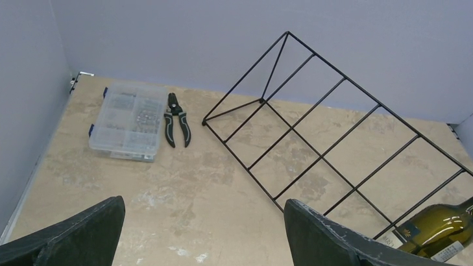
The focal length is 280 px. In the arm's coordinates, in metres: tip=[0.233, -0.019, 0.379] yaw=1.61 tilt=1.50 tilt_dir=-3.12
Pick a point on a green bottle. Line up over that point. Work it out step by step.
Green bottle: pixel (435, 235)
Where the gripper would land: below the picture
Gap right in the picture ≈ 0.383 m
Gap up in the picture ≈ 0.094 m
Picture right, in the arm's axes = (cos(yaw), sin(yaw)) = (cos(1.61), sin(1.61)) = (-0.039, 0.999)
Picture up, in the arm's axes = (-sin(yaw), cos(yaw)) = (-0.999, -0.039)
Move = gap right × picture right + gap up × picture up = 0.383 × (-0.039, 0.999) + 0.094 × (-0.999, -0.039) = (-0.109, 0.379) m
New position = tip + move = (0.233, -0.019) + (-0.109, 0.379) = (0.124, 0.360) m
Length of the move = √((-0.109)² + 0.379²) = 0.394 m
Lined up already (within 0.02 m)? 0.394 ≥ 0.02, so no
